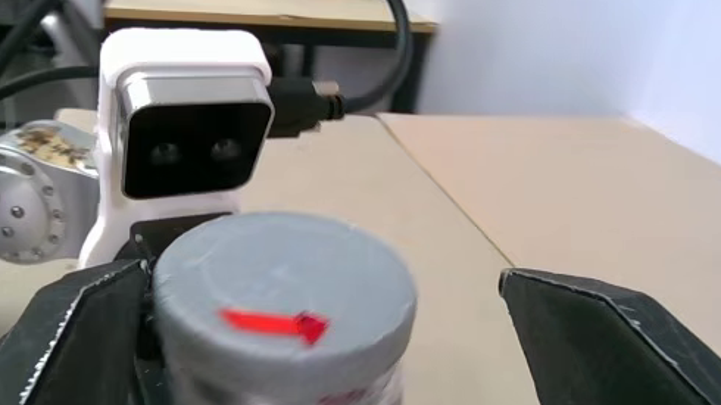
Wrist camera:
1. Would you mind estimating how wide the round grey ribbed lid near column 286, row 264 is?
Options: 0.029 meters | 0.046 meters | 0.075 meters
0.046 meters
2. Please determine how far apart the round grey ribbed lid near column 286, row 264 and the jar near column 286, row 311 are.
0.014 meters
